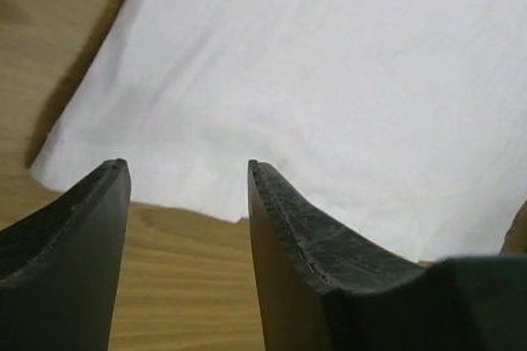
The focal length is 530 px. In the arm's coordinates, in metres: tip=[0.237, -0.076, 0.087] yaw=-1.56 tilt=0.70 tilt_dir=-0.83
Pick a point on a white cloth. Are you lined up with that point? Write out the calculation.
White cloth: at (380, 6)
Where the gripper would land if lowered vertically: (90, 84)
Error right in the image ≈ 0.161 m
Error up in the image ≈ 0.010 m
Image right, in the arm's axes = (cos(yaw), sin(yaw)) = (cos(-1.56), sin(-1.56)) = (0.011, -1.000)
Image up, in the arm's axes = (-sin(yaw), cos(yaw)) = (1.000, 0.011)
Move = error right * image right + error up * image up = 0.161 * (0.011, -1.000) + 0.010 * (1.000, 0.011) = (0.012, -0.161) m
Goal = tip + move = (0.237, -0.076) + (0.012, -0.161) = (0.249, -0.237) m
Distance to move = sqrt(0.012^2 + (-0.161)^2) = 0.161 m
Lined up (within 0.02 m)? 0.161 >= 0.02, so no
